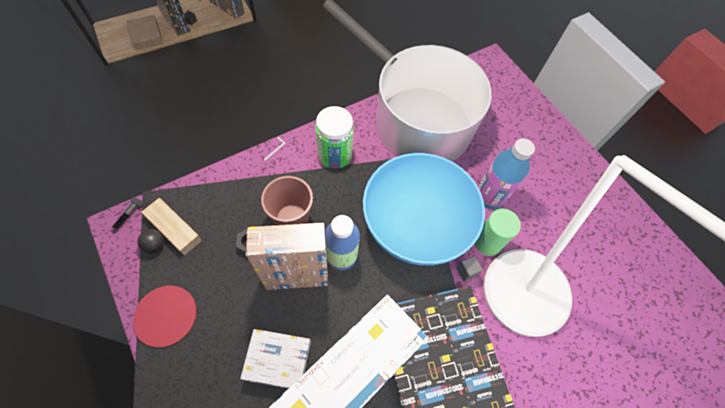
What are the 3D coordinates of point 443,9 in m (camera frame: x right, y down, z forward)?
(0.403, -0.965, 2.105)

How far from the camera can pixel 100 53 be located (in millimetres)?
1783

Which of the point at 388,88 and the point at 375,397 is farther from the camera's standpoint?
the point at 388,88

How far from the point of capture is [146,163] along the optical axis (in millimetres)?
1637

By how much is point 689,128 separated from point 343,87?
60.01 inches

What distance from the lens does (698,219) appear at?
376 mm

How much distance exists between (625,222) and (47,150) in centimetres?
192.1

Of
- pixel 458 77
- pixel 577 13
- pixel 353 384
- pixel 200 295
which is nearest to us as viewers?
pixel 353 384

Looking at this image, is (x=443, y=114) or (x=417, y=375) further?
(x=443, y=114)

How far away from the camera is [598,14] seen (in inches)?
84.57

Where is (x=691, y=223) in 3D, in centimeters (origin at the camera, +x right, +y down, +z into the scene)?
(127.6, 7.7, 164.6)

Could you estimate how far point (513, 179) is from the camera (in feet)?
2.23

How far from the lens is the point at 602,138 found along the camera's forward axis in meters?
1.60

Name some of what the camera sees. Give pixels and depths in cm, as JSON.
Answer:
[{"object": "ball", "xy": [150, 241], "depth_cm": 68.2}, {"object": "box", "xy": [288, 255], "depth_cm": 55.4}, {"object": "bowl", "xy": [423, 209], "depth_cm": 77.0}]

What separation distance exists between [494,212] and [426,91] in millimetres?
336

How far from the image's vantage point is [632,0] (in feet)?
7.25

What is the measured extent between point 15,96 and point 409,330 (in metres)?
2.07

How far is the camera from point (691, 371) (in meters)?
0.67
